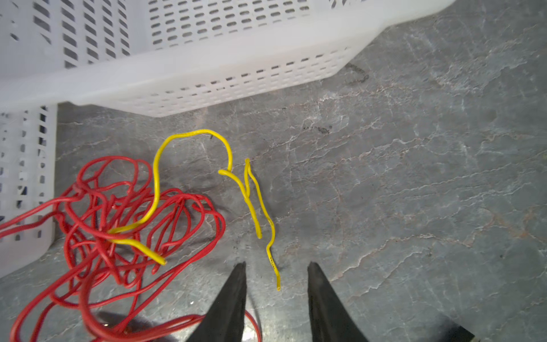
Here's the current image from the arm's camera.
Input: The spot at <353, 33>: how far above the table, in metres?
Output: 0.103 metres.
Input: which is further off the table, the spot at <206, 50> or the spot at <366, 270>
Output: The spot at <206, 50>.
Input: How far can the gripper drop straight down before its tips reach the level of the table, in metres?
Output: 0.076 metres.
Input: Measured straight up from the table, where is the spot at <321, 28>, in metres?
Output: 0.104 metres.
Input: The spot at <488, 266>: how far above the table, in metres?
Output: 0.000 metres.
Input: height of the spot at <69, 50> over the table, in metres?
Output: 0.063 metres.
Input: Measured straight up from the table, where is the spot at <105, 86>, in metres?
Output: 0.103 metres.
